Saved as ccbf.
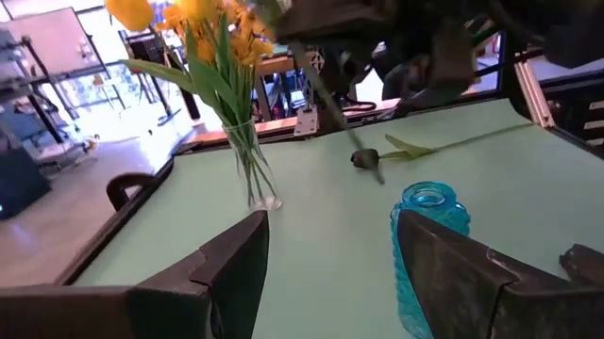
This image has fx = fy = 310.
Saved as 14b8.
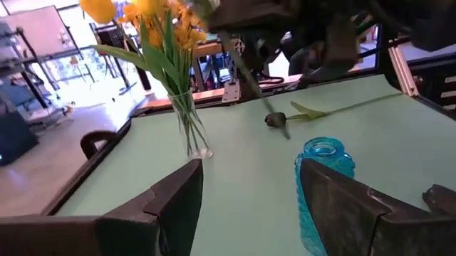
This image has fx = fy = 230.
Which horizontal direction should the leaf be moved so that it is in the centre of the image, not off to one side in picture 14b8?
right
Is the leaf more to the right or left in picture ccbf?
left
